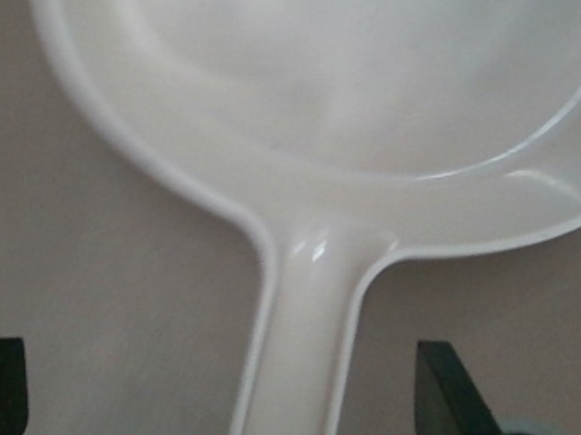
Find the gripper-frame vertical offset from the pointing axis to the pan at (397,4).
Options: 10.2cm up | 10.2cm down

10.2cm up

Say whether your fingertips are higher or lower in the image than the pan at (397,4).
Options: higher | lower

lower

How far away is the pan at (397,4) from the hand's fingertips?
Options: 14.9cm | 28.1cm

14.9cm

